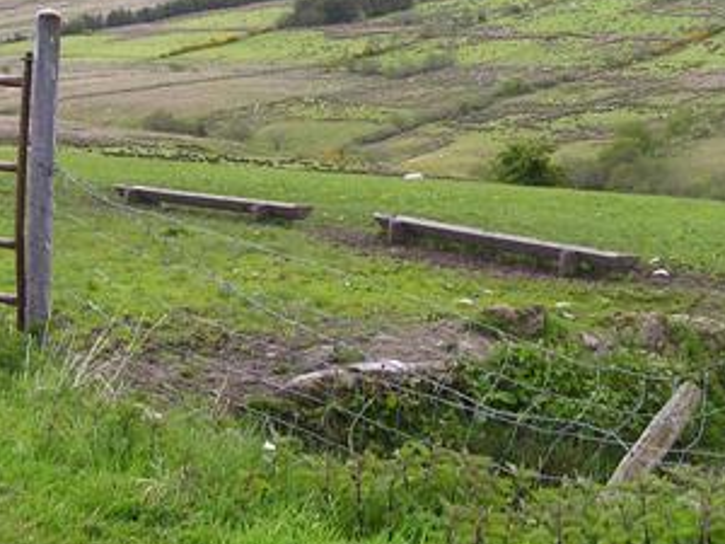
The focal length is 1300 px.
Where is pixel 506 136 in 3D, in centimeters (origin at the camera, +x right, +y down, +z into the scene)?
(405, -382, 3654)

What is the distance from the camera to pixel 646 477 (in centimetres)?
554

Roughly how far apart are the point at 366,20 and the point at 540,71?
1859 cm

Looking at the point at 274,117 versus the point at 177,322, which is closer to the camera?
the point at 177,322

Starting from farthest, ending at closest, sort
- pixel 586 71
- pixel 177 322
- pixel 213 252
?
1. pixel 586 71
2. pixel 213 252
3. pixel 177 322

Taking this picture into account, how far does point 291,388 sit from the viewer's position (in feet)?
28.0

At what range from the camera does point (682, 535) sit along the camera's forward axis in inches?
185

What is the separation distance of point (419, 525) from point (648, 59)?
46291 millimetres

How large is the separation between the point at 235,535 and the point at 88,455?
116cm

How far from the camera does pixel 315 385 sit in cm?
869

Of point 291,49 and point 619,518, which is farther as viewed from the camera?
point 291,49

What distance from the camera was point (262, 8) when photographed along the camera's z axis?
72.4 m

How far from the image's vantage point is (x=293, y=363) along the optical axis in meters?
9.77

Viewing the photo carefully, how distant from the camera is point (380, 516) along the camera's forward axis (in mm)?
5644

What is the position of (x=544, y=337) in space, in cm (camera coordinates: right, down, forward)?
(152, 54, 1091)

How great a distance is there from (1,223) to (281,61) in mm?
38864

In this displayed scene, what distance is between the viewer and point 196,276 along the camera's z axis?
44.5 feet

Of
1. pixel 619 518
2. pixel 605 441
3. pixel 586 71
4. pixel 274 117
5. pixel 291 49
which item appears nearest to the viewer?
pixel 619 518

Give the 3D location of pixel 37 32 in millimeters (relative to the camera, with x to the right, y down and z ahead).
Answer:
(-1891, -1391, 7424)

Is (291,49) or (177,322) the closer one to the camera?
(177,322)

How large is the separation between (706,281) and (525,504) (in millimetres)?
10171

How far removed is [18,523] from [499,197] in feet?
55.4

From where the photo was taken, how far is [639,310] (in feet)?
43.1
